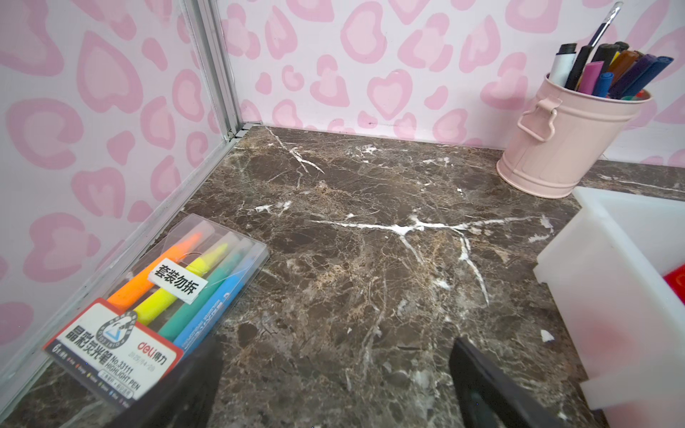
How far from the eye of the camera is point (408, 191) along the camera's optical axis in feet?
1.035

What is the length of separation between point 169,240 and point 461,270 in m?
0.280

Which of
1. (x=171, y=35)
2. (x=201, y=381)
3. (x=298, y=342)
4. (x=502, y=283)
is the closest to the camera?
(x=201, y=381)

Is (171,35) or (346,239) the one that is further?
(171,35)

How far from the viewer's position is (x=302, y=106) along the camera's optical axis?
44.9 cm

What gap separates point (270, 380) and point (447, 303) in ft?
0.505

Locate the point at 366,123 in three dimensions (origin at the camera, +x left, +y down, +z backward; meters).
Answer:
(-0.060, -0.155, -0.446)

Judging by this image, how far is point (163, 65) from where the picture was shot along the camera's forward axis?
33.4cm

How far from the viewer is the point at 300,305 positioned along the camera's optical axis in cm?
20.7

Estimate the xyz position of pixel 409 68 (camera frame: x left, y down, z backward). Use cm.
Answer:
(-12.0, -21.5, -38.3)

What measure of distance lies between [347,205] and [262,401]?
7.66 inches

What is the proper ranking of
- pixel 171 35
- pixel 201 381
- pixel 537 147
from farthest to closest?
pixel 171 35
pixel 537 147
pixel 201 381

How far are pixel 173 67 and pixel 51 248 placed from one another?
0.261m

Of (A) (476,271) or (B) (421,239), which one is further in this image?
(B) (421,239)

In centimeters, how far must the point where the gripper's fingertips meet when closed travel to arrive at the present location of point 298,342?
10.6

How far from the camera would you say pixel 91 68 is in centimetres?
25.2

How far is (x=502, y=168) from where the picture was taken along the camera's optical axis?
0.339 meters

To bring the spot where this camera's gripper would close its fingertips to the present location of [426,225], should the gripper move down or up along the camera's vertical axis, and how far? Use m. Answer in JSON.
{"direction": "up", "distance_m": 0.037}

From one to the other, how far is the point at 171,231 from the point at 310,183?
0.541ft

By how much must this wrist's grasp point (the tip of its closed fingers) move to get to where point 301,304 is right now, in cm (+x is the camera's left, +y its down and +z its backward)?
(2.8, 2.3, -11.5)

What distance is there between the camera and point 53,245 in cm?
23.8

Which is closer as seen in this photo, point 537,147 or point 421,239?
point 421,239

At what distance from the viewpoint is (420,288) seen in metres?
0.220

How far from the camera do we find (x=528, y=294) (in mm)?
217

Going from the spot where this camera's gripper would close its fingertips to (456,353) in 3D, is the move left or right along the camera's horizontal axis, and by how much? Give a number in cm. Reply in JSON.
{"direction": "right", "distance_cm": 4.7}

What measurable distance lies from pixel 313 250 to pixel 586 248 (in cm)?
22.1

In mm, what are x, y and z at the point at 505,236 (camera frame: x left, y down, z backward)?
(-189, 24, -266)
